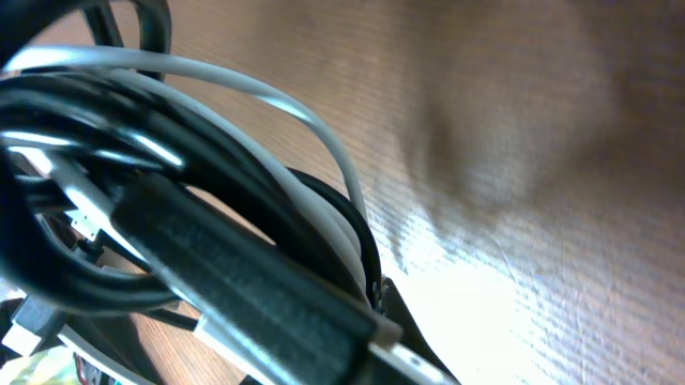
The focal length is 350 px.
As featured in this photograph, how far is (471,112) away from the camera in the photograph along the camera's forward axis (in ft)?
0.51

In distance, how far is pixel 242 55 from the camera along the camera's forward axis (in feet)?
0.83

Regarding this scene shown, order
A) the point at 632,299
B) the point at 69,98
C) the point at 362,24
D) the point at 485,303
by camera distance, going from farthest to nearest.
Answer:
the point at 362,24, the point at 485,303, the point at 632,299, the point at 69,98

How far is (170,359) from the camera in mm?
326

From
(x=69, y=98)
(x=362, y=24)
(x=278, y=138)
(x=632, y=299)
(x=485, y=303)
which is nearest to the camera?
(x=69, y=98)

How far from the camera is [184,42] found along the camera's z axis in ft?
0.98

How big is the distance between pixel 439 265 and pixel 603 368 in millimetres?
70

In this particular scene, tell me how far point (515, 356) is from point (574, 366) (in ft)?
0.07

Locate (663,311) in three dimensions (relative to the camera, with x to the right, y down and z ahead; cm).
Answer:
(11.1, 4.1, 11.8)

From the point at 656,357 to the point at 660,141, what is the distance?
0.245 ft

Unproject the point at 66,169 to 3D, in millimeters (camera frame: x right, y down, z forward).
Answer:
(-55, -4, 70)

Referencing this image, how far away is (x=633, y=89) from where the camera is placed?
0.402ft

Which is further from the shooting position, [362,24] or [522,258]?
[362,24]

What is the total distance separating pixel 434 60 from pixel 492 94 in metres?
0.03

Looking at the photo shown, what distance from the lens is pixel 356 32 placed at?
19.2cm

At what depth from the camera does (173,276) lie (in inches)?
2.42

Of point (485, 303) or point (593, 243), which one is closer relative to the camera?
point (593, 243)

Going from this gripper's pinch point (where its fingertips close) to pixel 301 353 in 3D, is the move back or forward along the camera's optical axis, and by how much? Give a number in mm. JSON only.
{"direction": "back", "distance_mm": 42}

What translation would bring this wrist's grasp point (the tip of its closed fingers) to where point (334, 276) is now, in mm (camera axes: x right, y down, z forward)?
(-1, -17, -24)

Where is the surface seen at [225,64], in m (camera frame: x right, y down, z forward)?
(-0.087, -0.096, 0.264)

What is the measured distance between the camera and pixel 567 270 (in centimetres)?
13.4

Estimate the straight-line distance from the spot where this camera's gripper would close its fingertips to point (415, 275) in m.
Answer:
0.09

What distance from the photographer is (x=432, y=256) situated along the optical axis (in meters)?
0.17

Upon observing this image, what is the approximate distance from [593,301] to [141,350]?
0.40 metres

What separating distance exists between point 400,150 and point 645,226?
0.10 m

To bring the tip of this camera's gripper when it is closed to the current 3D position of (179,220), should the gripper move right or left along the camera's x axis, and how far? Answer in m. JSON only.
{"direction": "left", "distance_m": 0.029}
